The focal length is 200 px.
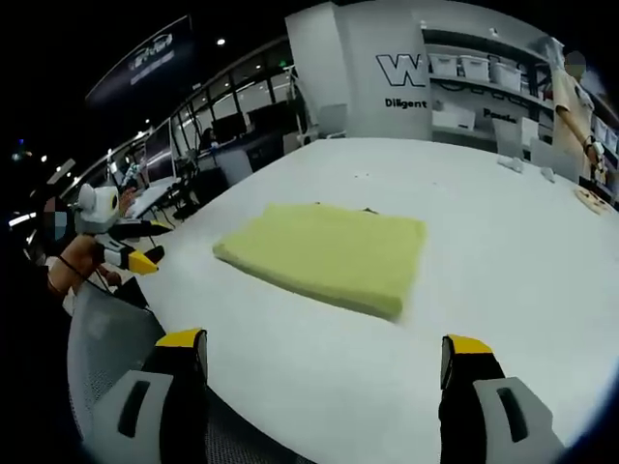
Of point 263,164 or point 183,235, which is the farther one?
point 263,164

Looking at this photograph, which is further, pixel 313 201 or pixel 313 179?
pixel 313 179

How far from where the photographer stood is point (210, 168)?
234.3cm

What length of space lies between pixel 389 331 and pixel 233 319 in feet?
0.693

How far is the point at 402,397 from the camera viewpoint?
148 millimetres

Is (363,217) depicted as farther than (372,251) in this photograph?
Yes

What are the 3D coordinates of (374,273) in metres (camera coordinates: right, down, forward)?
(0.077, 0.044, 0.283)

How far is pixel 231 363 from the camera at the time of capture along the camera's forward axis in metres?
0.206

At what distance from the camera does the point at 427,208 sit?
1.280 feet

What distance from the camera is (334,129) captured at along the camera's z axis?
2086 mm

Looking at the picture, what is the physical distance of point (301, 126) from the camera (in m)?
2.394

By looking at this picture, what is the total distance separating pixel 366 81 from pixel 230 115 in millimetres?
1959

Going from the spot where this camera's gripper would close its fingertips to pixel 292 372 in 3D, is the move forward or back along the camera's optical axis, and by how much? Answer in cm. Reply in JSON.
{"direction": "forward", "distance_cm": 6.5}

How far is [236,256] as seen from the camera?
36.1 centimetres

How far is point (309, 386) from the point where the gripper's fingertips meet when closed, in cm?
11.2

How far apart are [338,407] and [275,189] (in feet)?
1.904

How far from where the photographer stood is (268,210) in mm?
497

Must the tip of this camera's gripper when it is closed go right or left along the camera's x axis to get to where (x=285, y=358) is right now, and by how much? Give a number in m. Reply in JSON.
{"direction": "left", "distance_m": 0.052}

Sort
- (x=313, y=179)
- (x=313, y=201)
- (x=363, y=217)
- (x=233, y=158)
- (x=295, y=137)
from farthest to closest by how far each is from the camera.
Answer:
(x=295, y=137), (x=233, y=158), (x=313, y=179), (x=313, y=201), (x=363, y=217)

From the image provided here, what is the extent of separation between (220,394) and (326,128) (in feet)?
8.200

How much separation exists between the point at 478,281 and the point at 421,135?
256.7 centimetres

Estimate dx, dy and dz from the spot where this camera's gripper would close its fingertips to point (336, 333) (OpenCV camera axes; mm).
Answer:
(7, 53, 96)

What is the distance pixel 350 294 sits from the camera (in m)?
0.263

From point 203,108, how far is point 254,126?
2157 millimetres

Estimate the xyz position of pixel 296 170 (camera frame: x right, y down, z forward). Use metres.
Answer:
(-0.090, -0.267, 0.723)

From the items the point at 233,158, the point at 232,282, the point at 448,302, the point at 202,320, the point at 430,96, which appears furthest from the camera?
the point at 233,158

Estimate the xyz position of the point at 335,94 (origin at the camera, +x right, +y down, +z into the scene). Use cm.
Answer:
(17.1, -177.0, 196.9)
